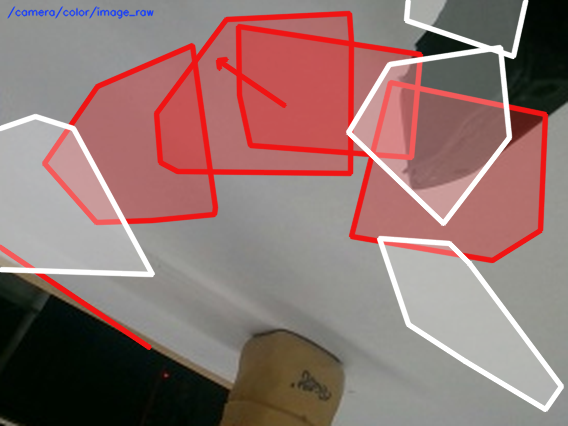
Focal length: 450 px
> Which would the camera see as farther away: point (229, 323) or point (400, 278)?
Of point (229, 323) and point (400, 278), the more distant from the viewpoint is point (229, 323).
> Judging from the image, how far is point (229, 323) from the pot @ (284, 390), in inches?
A string stretched from point (229, 323) to the pot @ (284, 390) would measure 3.0 in.
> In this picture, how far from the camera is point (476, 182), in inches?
The distance from the camera to point (476, 182) is 7.4 in.
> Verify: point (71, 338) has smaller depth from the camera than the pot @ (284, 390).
No.
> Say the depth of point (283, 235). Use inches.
The camera is separated from point (283, 235) by 9.8 in.
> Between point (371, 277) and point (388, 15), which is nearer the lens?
The nearer to the camera, of point (388, 15) and point (371, 277), is point (388, 15).
